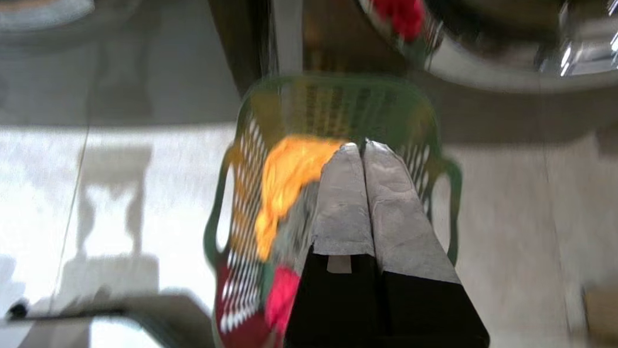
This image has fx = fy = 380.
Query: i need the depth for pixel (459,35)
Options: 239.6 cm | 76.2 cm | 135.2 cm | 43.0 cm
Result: 43.0 cm
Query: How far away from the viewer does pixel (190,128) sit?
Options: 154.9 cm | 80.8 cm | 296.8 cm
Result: 80.8 cm
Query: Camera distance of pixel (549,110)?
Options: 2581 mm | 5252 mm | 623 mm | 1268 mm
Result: 623 mm
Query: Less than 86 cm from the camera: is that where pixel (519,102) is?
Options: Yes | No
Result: Yes
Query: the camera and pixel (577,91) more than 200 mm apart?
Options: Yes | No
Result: Yes
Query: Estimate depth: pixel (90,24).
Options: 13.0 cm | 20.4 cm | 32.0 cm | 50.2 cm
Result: 50.2 cm
